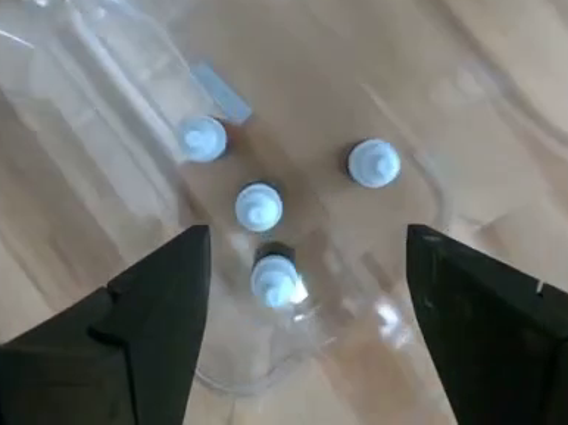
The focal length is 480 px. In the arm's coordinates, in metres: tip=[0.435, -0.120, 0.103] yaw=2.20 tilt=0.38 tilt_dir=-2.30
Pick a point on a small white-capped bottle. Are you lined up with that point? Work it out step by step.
Small white-capped bottle: pixel (258, 203)
Spot straight below the gripper: (310, 205)
Gap right in the picture ≈ -0.018 m
Gap up in the picture ≈ 0.004 m
Picture right, in the arm's axes = (cos(yaw), sin(yaw)) = (cos(2.20), sin(2.20)) = (-0.589, 0.808)
Picture up, in the arm's axes = (-sin(yaw), cos(yaw)) = (-0.808, -0.589)
Move = gap right × picture right + gap up × picture up = -0.018 × (-0.589, 0.808) + 0.004 × (-0.808, -0.589) = (0.007, -0.017) m
Goal = tip + move = (0.435, -0.120) + (0.007, -0.017) = (0.442, -0.137) m
Distance to move = √(0.007² + (-0.017)²) = 0.018 m
Lined up (within 0.02 m)? 0.018 < 0.02, so yes
